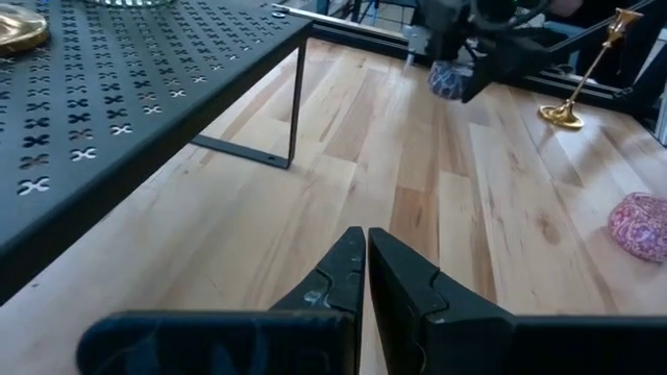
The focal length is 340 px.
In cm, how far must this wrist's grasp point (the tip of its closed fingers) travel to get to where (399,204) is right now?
21.5

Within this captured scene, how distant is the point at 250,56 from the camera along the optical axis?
0.584ft

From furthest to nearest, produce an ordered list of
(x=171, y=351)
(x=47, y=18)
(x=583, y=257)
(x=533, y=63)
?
(x=533, y=63) → (x=583, y=257) → (x=47, y=18) → (x=171, y=351)

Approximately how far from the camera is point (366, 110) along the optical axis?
45.6 centimetres

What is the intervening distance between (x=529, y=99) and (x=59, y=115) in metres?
0.666

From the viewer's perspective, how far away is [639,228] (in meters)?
0.301

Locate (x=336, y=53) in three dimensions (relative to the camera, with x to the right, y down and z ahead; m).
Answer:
(0.000, -0.248, 0.612)

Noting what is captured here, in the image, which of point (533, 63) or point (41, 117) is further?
point (533, 63)

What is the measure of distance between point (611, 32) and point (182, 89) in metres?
0.572

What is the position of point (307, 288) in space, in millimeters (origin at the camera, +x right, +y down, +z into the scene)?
(-6, 19, 67)

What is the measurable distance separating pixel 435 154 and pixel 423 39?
38.0 cm

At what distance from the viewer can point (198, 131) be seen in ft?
0.454

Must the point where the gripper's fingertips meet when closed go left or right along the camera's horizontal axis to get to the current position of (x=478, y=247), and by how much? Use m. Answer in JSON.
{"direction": "right", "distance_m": 0.114}

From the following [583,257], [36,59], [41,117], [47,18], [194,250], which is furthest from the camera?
[583,257]

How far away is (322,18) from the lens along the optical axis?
71.1cm

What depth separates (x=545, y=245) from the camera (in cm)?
30.7

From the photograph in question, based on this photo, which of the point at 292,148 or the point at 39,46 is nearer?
the point at 39,46

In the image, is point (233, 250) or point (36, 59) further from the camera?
point (233, 250)

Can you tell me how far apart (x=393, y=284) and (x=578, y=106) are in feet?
2.316

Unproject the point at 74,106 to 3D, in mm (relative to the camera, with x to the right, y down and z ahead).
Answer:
(-94, -30, 120)

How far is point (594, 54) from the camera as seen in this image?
1.945 feet

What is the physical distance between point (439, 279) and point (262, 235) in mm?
208

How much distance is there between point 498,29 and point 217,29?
1.140 feet

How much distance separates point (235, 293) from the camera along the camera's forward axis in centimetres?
22.1

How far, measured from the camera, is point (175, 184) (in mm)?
289

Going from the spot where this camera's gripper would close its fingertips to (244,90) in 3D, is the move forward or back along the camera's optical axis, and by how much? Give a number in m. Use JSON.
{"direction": "forward", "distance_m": 0.060}

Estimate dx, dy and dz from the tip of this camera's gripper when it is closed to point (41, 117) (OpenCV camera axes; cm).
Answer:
(-10.7, -4.3, 0.1)
